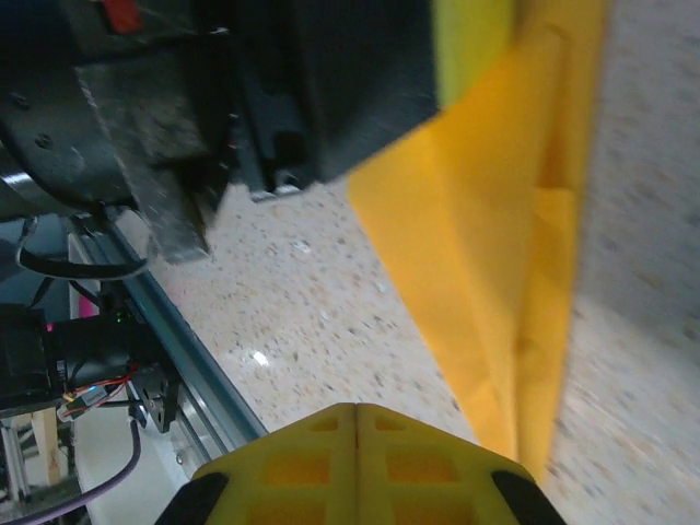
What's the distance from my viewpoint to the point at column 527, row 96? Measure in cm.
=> 12.3 centimetres.
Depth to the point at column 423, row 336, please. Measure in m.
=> 0.161 metres.
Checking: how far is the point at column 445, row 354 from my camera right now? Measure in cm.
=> 15.5 centimetres.
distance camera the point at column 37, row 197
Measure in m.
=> 0.105 metres.
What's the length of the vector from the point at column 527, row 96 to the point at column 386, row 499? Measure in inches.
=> 4.5 inches.
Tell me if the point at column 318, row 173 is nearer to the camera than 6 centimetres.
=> No.
